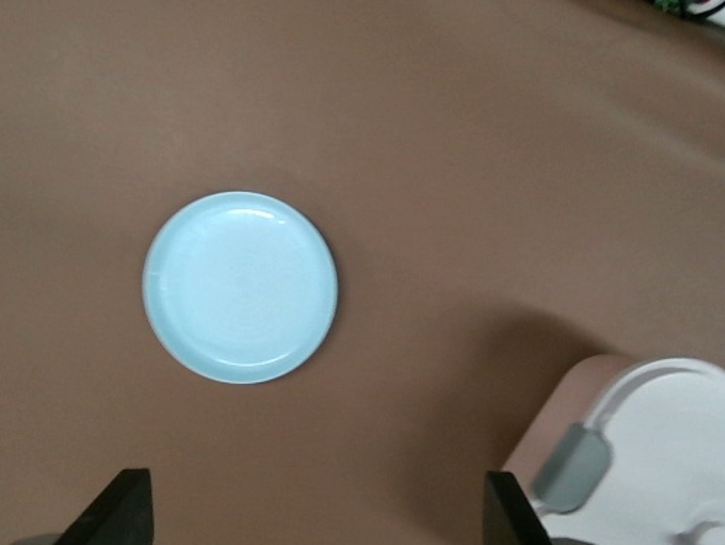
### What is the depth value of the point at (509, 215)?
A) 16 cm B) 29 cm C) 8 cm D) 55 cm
D

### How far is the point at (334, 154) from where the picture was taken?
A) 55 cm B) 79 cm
A

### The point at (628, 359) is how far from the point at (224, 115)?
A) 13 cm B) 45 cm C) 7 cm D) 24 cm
B

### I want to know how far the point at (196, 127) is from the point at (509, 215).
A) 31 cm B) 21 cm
A

